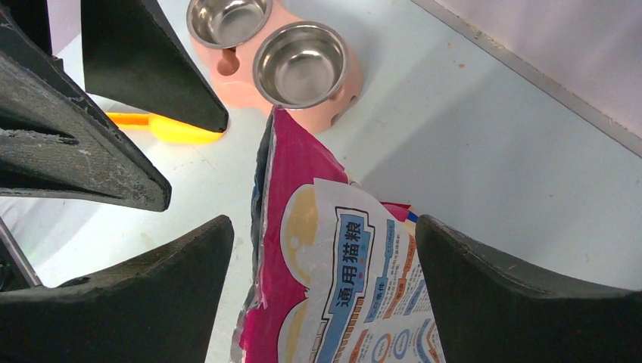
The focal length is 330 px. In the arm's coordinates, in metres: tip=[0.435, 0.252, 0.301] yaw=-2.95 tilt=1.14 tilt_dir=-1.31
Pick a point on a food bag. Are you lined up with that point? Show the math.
Food bag: at (338, 309)
Where the gripper would land if lowered vertically: (334, 230)
Offset right in the picture ≈ 0.000 m
Offset up in the picture ≈ -0.045 m
Picture right, in the arm's axes = (cos(yaw), sin(yaw)) = (cos(-2.95), sin(-2.95)) = (-0.982, -0.190)
Picture up, in the arm's axes = (-sin(yaw), cos(yaw)) = (0.190, -0.982)
Move = offset right · picture right + offset up · picture up = 0.000 · (-0.982, -0.190) + (-0.045) · (0.190, -0.982) = (-0.009, 0.044) m
Goal = tip + move = (0.435, 0.252) + (-0.009, 0.044) = (0.426, 0.296) m
Length of the move = √((-0.009)² + 0.044²) = 0.045 m
Lined up (within 0.02 m)? 0.045 ≥ 0.02, so no
